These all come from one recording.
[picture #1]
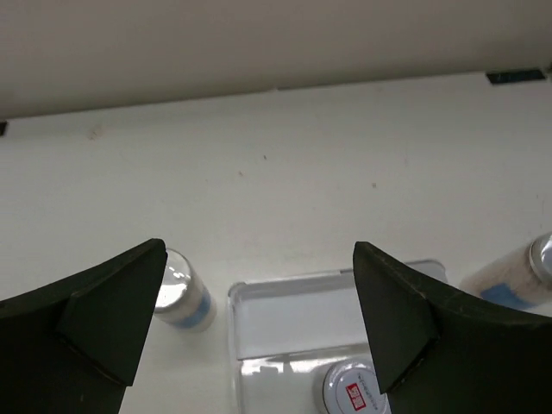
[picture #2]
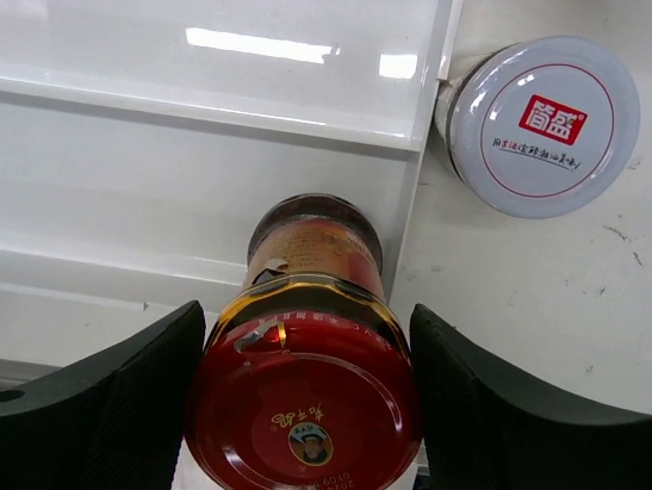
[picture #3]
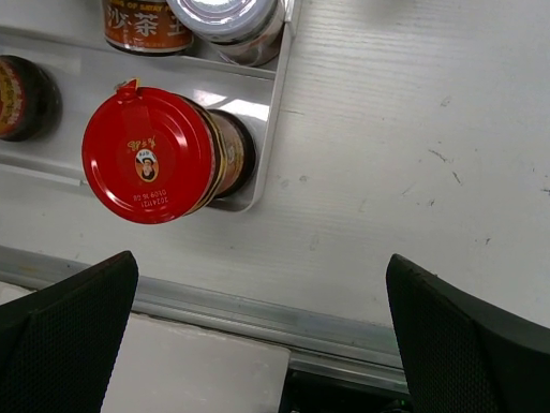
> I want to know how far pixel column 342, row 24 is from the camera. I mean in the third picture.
Approx. 0.311 m.
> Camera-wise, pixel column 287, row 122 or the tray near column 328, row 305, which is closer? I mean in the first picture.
The tray near column 328, row 305.
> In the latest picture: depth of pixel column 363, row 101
Approx. 0.316 m.
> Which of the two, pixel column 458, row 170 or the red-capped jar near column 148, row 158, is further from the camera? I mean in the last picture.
Pixel column 458, row 170.
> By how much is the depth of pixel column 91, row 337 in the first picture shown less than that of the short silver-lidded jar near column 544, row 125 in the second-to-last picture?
0.066 m.
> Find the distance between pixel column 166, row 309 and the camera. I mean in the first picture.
Approx. 0.297 m.
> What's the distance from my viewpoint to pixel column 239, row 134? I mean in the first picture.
Approx. 0.570 m.
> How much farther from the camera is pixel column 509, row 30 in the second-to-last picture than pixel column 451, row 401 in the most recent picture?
0.141 m.
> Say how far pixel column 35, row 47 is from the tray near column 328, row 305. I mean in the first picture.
Approx. 0.556 m.
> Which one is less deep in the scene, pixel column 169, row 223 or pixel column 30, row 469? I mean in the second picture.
Pixel column 30, row 469.
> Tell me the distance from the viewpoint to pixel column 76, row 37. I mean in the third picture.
Approx. 0.335 m.
